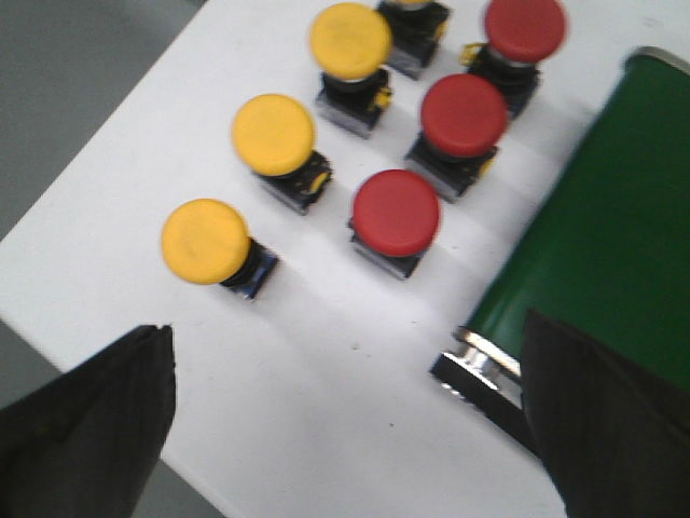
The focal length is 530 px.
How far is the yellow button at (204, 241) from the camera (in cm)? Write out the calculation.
True span: about 3.7 cm
Edge pixels: (162, 241), (250, 241)
Apparent span = 250 - 162 = 88 px
Depth = focal length * true span / apparent span = 530 * 3.7 / 88 = 22.3 cm
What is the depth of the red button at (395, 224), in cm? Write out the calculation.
True span: about 3.7 cm
Edge pixels: (395, 169), (395, 256)
Apparent span = 256 - 169 = 87 px
Depth = focal length * true span / apparent span = 530 * 3.7 / 87 = 22.5 cm
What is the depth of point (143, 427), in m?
0.09
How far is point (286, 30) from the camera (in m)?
0.33
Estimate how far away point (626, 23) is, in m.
0.32
